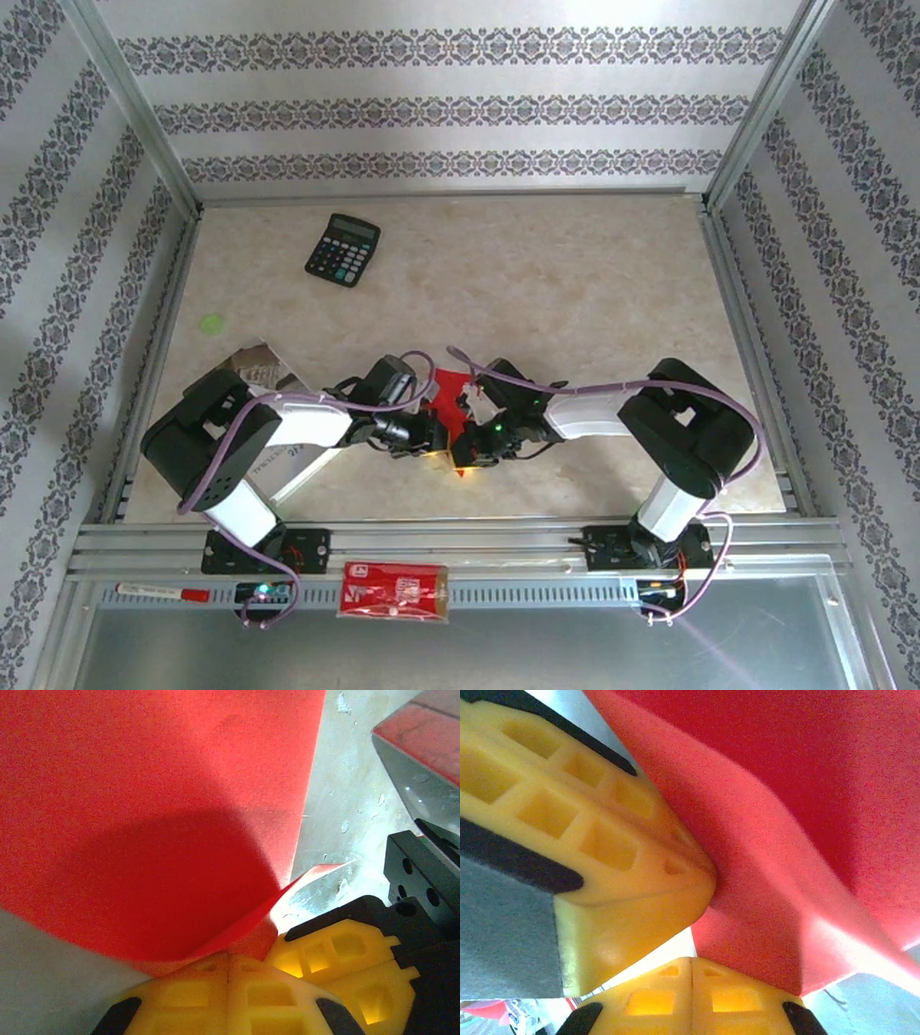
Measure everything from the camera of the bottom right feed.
What three-part shift, in the hand's frame, reaches the paper at pixel (805, 798)?
A) left 2.0 centimetres, down 6.1 centimetres, back 1.7 centimetres B) left 2.0 centimetres, up 6.1 centimetres, back 1.7 centimetres C) right 2.0 centimetres, down 6.1 centimetres, back 1.7 centimetres D) right 2.0 centimetres, up 6.1 centimetres, back 1.7 centimetres
D)

